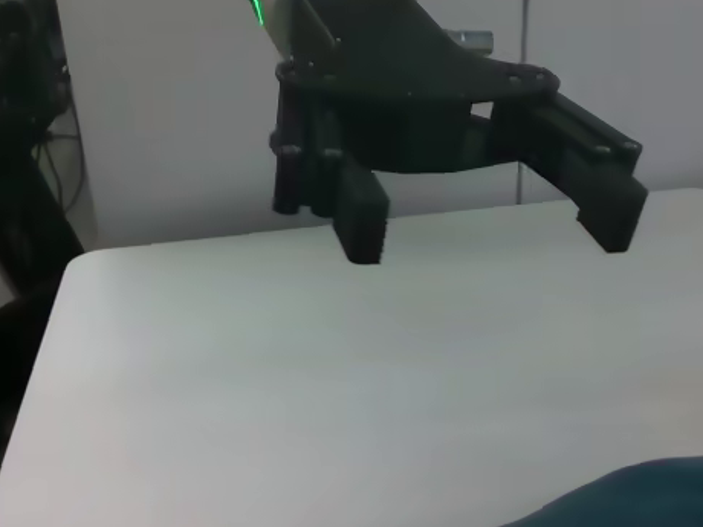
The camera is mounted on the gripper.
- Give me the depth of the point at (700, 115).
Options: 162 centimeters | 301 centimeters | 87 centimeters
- 87 centimeters
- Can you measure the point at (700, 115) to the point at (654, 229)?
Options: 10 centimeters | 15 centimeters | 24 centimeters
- 15 centimeters
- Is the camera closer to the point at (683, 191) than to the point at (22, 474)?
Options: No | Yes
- No
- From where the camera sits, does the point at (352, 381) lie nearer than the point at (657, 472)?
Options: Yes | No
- No
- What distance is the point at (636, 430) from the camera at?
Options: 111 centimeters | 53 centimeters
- 53 centimeters
